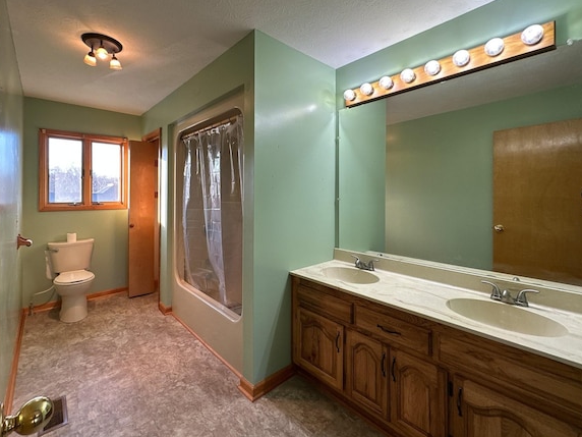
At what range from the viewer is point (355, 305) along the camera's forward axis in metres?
1.75

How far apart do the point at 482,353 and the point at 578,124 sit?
48.4 inches

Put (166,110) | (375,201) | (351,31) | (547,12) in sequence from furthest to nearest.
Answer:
1. (166,110)
2. (375,201)
3. (351,31)
4. (547,12)

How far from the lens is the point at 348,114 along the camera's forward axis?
7.85 ft

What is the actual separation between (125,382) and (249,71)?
2.39 metres

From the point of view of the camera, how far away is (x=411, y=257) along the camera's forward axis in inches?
83.4

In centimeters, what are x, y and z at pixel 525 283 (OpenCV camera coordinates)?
(126, 35, 158)

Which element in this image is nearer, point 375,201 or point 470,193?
point 470,193

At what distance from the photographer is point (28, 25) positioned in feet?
5.66

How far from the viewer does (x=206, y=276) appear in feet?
9.04

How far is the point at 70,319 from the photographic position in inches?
115

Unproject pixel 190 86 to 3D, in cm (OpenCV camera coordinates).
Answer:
(-94, -124, 254)

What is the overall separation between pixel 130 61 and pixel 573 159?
9.92ft

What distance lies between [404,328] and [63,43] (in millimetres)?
2949

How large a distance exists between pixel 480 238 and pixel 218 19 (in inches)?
84.6

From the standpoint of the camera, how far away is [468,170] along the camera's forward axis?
184 centimetres

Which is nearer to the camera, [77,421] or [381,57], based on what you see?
[77,421]

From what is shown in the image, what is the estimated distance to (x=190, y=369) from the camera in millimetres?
2207

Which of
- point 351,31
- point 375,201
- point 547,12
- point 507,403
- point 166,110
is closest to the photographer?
point 507,403

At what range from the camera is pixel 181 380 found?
2.07 metres

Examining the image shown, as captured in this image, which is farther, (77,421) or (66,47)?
(66,47)

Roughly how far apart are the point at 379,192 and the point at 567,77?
1.20 meters

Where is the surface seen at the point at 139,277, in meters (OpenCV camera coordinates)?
(-2.01, 0.78, 3.66)
